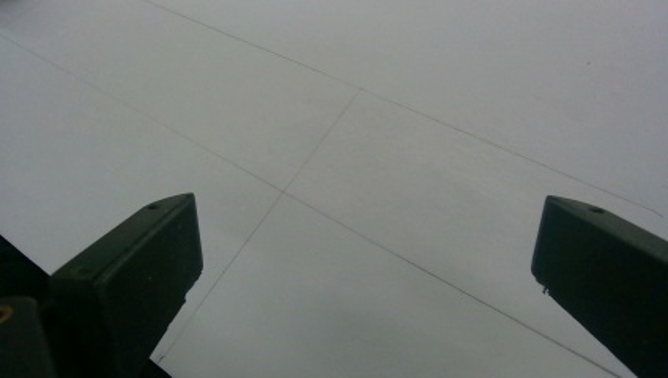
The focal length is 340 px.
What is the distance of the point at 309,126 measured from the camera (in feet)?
0.749

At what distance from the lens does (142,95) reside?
0.821 feet

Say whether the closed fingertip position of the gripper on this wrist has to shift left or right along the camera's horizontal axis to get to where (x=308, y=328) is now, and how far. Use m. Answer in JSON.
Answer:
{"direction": "left", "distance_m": 0.022}

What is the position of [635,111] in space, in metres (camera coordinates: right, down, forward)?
(0.193, -0.050, 0.217)

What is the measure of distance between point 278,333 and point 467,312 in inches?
3.77

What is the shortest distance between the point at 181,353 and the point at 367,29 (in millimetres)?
251

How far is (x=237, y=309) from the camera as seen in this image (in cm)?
17.9

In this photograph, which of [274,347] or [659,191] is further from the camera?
[659,191]

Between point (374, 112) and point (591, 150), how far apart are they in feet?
0.442

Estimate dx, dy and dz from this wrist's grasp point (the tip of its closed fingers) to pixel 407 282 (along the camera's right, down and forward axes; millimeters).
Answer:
(30, 43, 67)

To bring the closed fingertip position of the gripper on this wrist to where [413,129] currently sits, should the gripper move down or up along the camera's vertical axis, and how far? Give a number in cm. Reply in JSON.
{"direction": "up", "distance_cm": 4.5}

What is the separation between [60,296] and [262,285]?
0.442 feet

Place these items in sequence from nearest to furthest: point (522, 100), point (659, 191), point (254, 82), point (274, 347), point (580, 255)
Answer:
point (580, 255)
point (274, 347)
point (659, 191)
point (522, 100)
point (254, 82)

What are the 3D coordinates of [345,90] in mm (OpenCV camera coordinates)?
(9, -69, 240)

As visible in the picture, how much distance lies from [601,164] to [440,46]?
0.132 m

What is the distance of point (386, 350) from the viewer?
0.166 metres

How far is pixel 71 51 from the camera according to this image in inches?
10.86

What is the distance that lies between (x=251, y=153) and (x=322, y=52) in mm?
99

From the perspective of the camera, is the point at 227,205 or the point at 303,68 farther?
the point at 303,68

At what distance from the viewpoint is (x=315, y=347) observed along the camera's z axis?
16.9cm

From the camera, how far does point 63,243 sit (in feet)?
0.661

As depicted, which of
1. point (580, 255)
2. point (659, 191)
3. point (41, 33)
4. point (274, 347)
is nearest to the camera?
point (580, 255)

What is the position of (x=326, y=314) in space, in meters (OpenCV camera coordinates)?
(-0.003, 0.064, 0.175)

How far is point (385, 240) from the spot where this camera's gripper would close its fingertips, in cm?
8.4

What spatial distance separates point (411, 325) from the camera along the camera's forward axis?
170 mm

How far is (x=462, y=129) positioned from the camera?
22.0 centimetres
